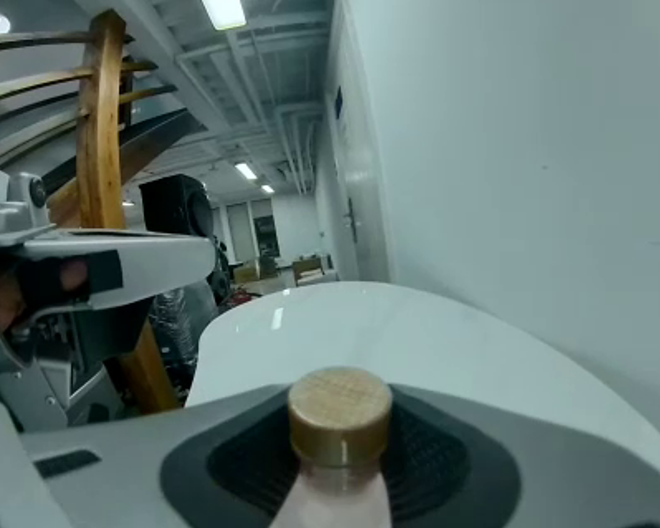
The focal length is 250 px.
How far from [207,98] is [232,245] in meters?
2.22

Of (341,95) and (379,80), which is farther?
(341,95)

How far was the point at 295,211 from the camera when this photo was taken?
3.25 meters

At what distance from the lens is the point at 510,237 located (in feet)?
0.96

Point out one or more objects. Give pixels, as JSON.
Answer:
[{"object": "bottle", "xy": [334, 513]}]

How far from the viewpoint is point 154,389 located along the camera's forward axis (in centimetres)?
70.0

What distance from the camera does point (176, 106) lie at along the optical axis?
1724 millimetres

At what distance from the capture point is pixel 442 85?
0.35 metres

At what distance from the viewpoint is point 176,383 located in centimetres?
104.7

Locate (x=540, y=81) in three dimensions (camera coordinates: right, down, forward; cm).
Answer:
(22.3, -19.7, 18.0)

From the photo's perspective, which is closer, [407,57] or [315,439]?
[315,439]

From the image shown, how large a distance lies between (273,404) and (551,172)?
0.33 m

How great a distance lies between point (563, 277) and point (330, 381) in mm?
292

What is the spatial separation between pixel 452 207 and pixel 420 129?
18.4 cm

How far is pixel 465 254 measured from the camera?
0.41m

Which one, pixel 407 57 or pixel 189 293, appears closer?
pixel 407 57

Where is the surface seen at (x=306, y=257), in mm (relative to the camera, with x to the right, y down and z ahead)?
(-314, -89, 3364)

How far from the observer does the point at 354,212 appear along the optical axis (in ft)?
4.24
